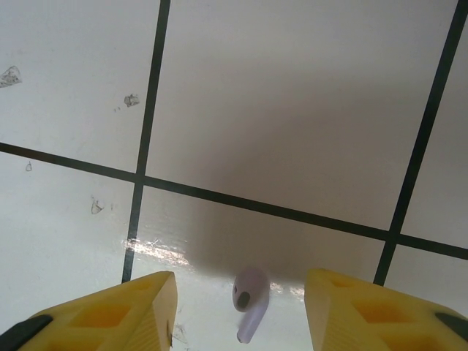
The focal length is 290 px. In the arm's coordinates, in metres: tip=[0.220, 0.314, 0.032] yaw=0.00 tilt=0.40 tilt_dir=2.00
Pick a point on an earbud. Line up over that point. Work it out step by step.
Earbud: at (251, 289)
Where the gripper would land: (249, 258)
Offset right in the picture ~ 0.001 m
Offset up in the picture ~ -0.009 m
Picture right, in the arm's axes = (cos(yaw), sin(yaw)) = (cos(0.00), sin(0.00)) = (1.000, 0.000)
Picture up, in the arm's axes = (-sin(yaw), cos(yaw)) = (0.000, 1.000)
Move = offset right * picture right + offset up * picture up = 0.001 * (1.000, 0.000) + (-0.009) * (0.000, 1.000) = (0.001, -0.009) m
New position = tip + move = (0.220, 0.314) + (0.001, -0.009) = (0.221, 0.305) m
Length of the move = sqrt(0.001**2 + (-0.009)**2) = 0.009 m
Already lined up (within 0.02 m)? 0.009 < 0.02, so yes
